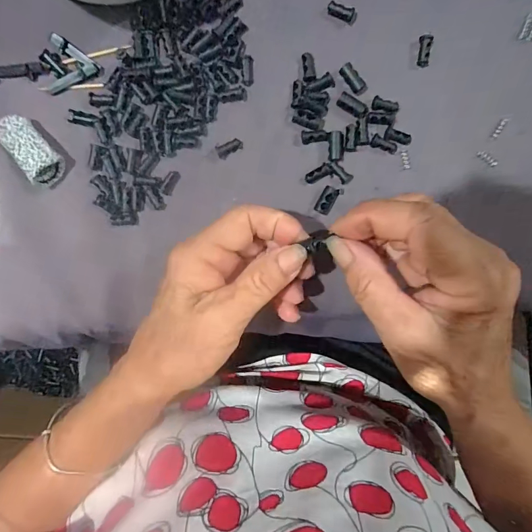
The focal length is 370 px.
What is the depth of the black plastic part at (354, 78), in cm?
23.8
